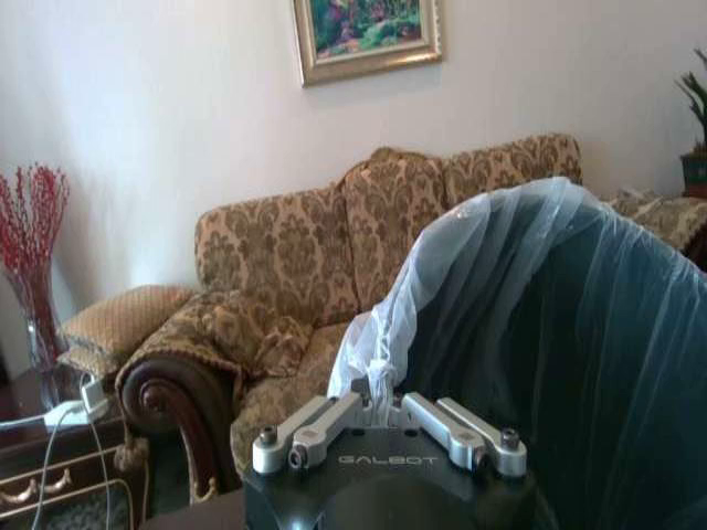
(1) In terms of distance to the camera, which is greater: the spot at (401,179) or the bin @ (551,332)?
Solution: The spot at (401,179)
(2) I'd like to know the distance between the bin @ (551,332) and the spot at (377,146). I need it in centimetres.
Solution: Approximately 188.0 centimetres
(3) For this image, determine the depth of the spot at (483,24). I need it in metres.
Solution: Approximately 2.072 metres
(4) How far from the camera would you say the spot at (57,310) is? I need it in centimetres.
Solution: Approximately 194.6 centimetres
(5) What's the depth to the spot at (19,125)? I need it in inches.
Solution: Approximately 71.6 inches
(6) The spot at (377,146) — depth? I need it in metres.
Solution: Approximately 2.069 metres
